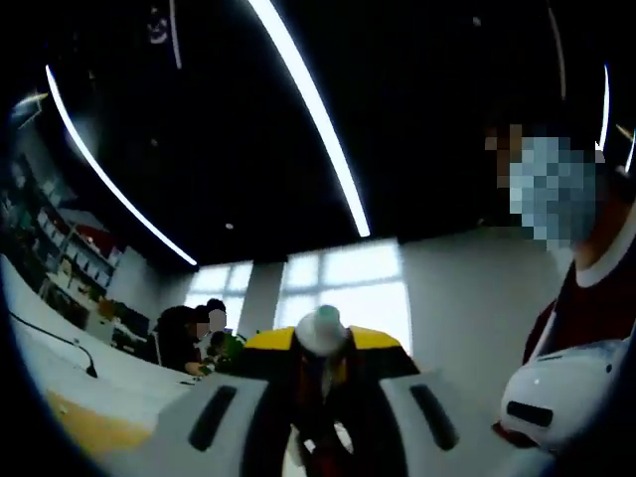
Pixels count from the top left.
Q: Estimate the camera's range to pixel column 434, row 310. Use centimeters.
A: 202.0 cm
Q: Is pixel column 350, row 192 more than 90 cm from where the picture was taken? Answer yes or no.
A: yes
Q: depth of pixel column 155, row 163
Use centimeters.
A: 221.8 cm
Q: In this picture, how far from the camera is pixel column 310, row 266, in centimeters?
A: 309.4 cm
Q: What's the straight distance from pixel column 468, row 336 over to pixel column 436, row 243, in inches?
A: 51.4 in
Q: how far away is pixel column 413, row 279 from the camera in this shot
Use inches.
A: 93.0 in
